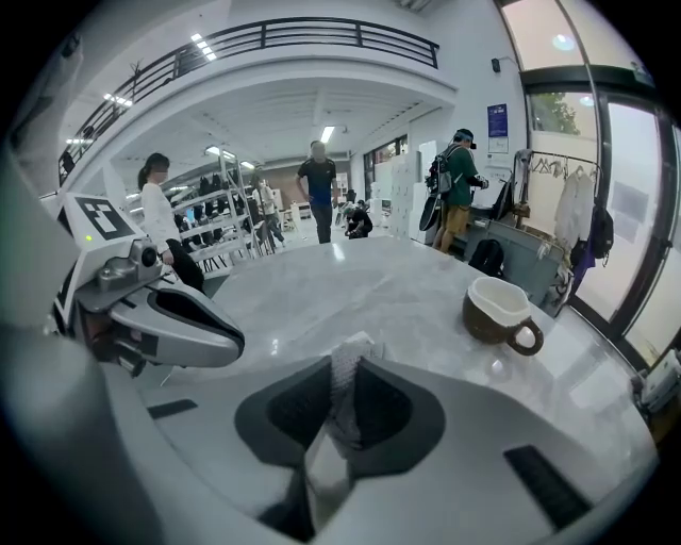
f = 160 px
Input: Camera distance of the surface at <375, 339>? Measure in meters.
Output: 0.220 m.
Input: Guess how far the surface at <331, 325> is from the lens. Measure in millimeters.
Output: 250 mm.
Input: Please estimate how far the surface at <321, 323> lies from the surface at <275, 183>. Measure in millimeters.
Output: 6612 mm.
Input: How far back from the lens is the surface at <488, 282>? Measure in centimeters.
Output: 20.1 cm.
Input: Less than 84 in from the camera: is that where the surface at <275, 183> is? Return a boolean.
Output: False
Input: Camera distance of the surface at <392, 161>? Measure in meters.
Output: 2.883 m.
